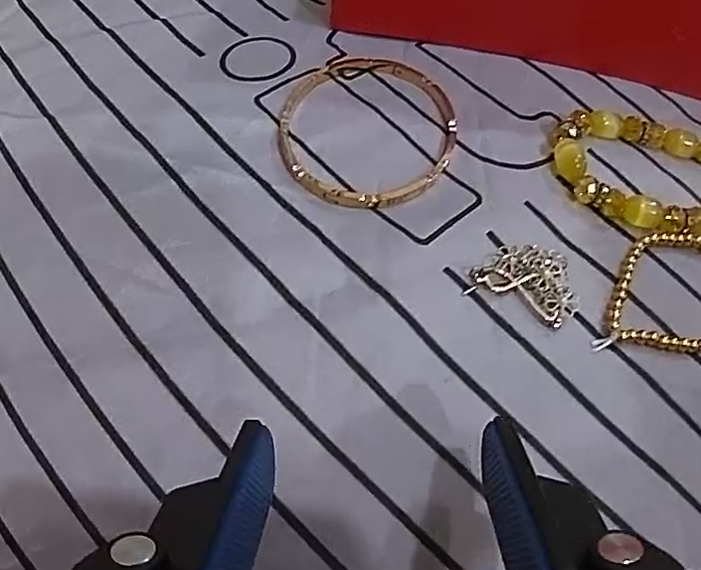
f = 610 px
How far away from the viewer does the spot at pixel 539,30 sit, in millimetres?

200 millimetres

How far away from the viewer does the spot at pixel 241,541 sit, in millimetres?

93 millimetres

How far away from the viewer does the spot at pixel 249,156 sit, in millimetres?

178 millimetres

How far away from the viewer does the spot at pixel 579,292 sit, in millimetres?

164 millimetres

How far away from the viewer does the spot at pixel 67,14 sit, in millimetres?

208 millimetres

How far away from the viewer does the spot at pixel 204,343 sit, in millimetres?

149 millimetres

